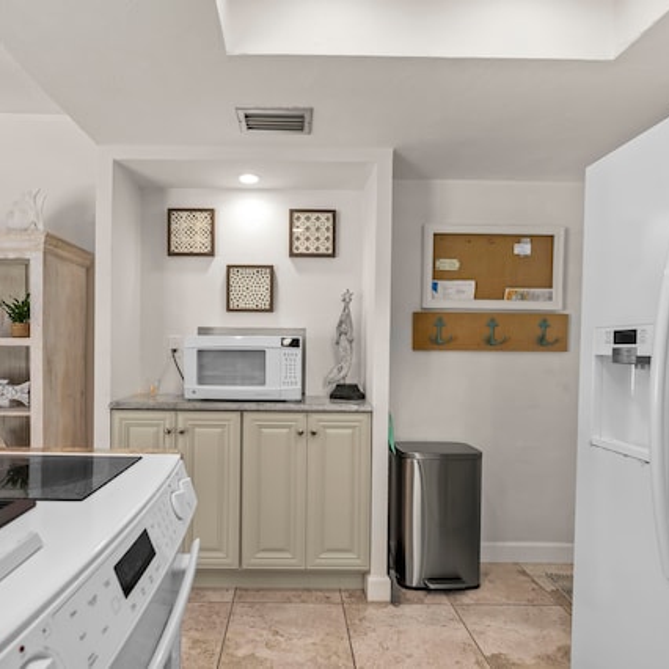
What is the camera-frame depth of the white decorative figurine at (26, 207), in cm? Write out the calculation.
Edges: (36, 188), (36, 231)
Actual size across the line of sight ~ 20.2 cm
Size in pixels = 231 - 188 = 43 px
Focal length ~ 560 px
Distance = focal length * actual size / size in pixels = 560 * 20.2 / 43 = 263.1 cm
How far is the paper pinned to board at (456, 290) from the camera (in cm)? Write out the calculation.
Edges: (431, 290), (475, 290)
Actual size across the line of sight ~ 25.9 cm
Size in pixels = 475 - 431 = 44 px
Distance = focal length * actual size / size in pixels = 560 * 25.9 / 44 = 329.6 cm
